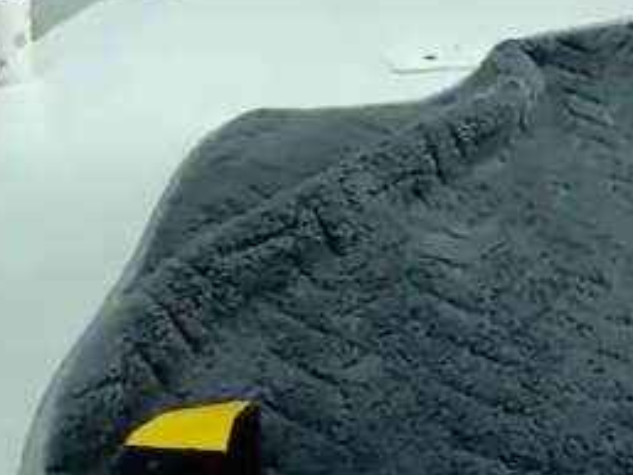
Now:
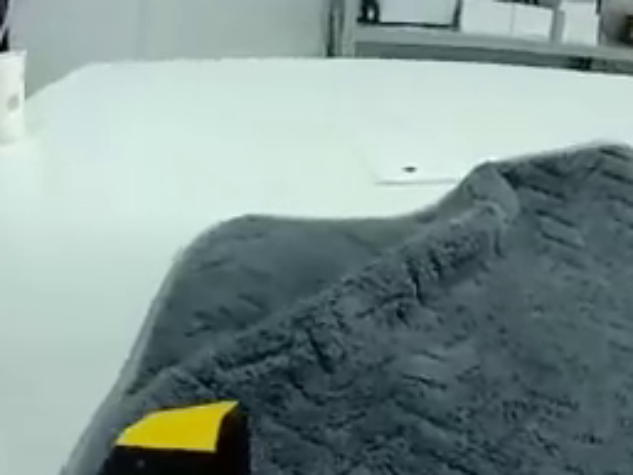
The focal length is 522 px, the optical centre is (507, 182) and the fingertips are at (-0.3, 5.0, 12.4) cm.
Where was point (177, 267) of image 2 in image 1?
[184, 165]
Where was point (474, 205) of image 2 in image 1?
[496, 80]
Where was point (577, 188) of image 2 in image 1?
[604, 64]
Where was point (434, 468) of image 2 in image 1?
[454, 355]
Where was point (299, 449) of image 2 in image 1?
[304, 339]
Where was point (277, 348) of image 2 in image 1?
[280, 229]
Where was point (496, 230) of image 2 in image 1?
[520, 105]
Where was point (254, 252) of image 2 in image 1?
[263, 146]
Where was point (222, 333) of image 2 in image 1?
[225, 222]
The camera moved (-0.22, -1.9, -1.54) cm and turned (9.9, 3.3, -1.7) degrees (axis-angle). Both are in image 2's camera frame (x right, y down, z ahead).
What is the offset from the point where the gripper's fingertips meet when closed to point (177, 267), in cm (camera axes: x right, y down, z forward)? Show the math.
In image 1: (184, 165)
Lens distortion: too large to triangulate
Estimated depth ≈ 22.0 cm
Right of the camera ≈ -16.4 cm
Down from the camera ≈ 4.3 cm
Offset = (right, down, depth) - fingertips = (-16.4, 4.3, 22.0) - (-0.3, 5.0, 12.4) = (-16.1, -0.7, 9.6) cm
Between the fingers? no
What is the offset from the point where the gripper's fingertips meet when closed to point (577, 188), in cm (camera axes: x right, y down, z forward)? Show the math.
In image 1: (604, 64)
Lens distortion: too large to triangulate
Estimated depth ≈ 32.6 cm
Right of the camera = (x - centre x) * depth / focal length = (577 - 507) * 32.6 / 522 = 4.4 cm
Down from the camera = (y - centre y) * depth / focal length = (188 - 182) * 32.6 / 522 = 0.4 cm
Offset = (right, down, depth) - fingertips = (4.4, 0.4, 32.6) - (-0.3, 5.0, 12.4) = (4.7, -4.6, 20.2) cm
Between the fingers? no
